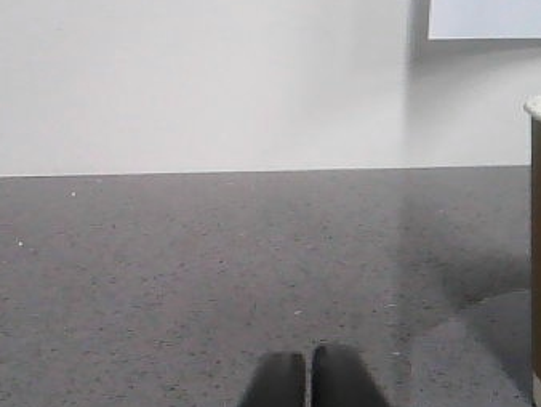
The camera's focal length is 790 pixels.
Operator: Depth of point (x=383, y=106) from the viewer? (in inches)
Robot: 27.1 in
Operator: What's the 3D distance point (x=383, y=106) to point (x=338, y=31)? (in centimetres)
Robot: 7.7 cm
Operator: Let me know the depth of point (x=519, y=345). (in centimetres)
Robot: 38.3 cm
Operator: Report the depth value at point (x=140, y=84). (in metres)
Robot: 0.666 m
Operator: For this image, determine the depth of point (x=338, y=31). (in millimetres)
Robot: 664 mm
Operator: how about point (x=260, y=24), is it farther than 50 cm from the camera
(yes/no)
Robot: yes
